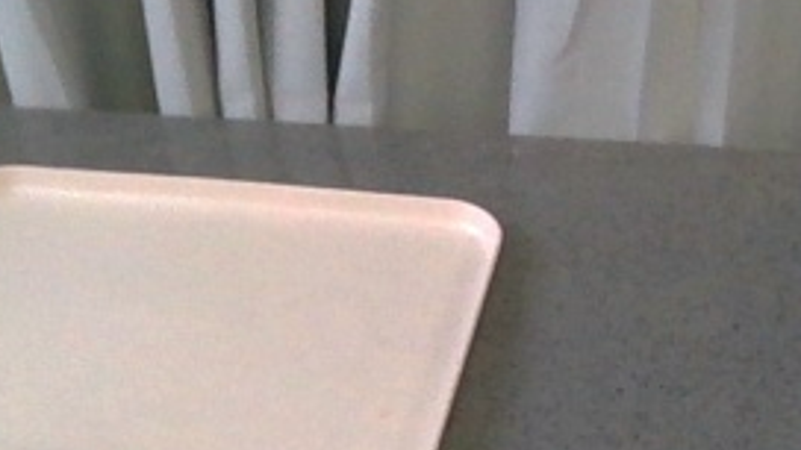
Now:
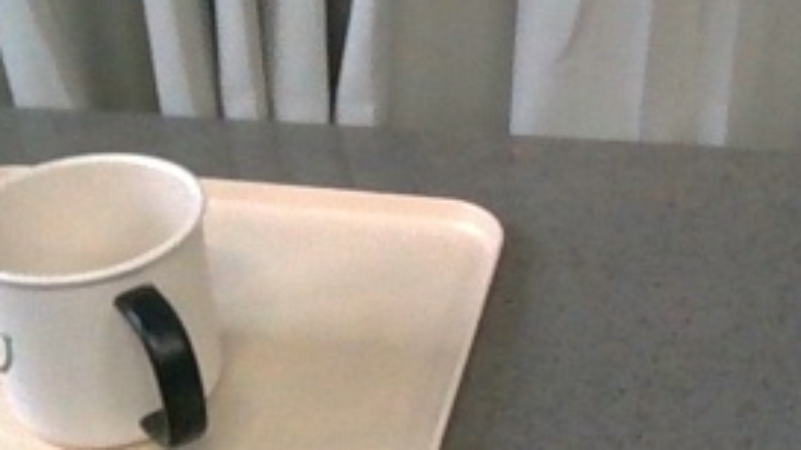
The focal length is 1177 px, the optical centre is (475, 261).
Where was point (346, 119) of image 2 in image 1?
[343, 119]
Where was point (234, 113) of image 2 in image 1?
[232, 113]
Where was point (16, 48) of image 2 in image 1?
[14, 48]
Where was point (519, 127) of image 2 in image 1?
[517, 127]
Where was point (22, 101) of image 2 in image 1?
[20, 101]
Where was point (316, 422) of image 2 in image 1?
[315, 421]
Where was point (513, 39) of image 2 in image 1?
[512, 40]
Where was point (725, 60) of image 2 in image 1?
[723, 60]
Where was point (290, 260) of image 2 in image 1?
[288, 260]
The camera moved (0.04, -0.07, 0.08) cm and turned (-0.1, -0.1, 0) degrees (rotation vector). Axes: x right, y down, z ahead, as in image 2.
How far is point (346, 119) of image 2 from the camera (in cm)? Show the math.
Match in image 1: (343, 119)
Lens distortion: small
With the camera's turn undone = (343, 119) rotated by (0.1, 0.1, 0) degrees = (345, 117)
Shift in y = 117 - 119 = -2 px, too small to triangulate
Estimated depth: about 71.5 cm
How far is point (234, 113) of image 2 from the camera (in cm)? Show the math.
Match in image 1: (232, 113)
Lens distortion: small
With the camera's turn undone = (232, 113) rotated by (0.1, 0.1, 0) degrees = (234, 111)
Shift in y = 111 - 113 = -2 px, too small to triangulate
Estimated depth: about 72.5 cm
